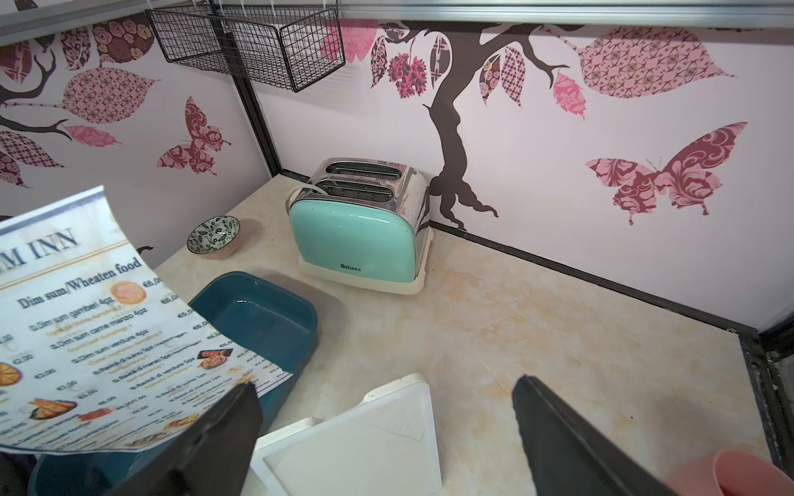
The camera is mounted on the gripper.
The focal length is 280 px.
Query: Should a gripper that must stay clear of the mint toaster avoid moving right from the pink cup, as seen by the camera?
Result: No.
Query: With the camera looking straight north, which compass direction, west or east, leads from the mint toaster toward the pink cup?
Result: East.
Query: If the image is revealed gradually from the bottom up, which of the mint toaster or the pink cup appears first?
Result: The pink cup.
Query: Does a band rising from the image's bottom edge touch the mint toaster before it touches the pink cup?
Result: No.
